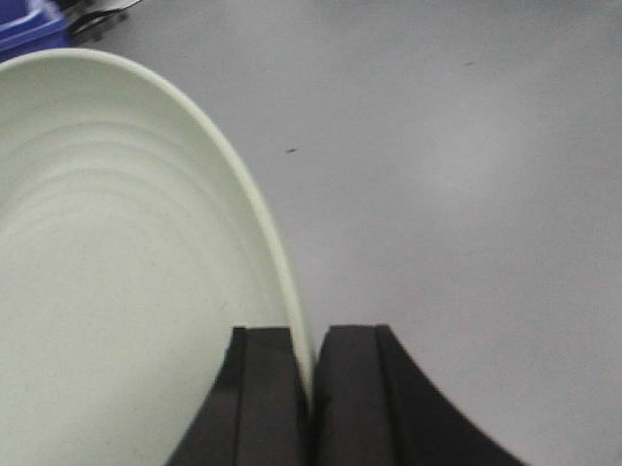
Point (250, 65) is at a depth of 2.895m.
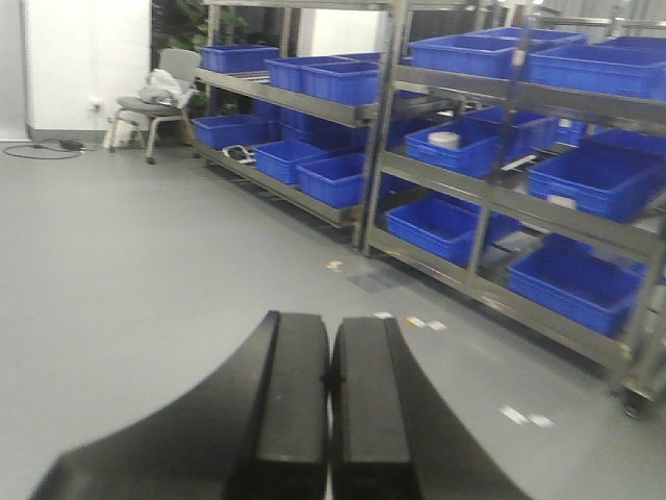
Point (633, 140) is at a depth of 2.023m.
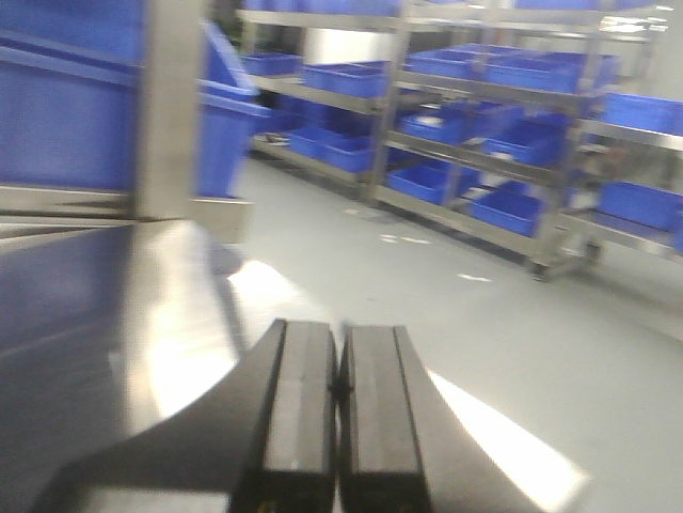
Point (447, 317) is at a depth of 2.252m.
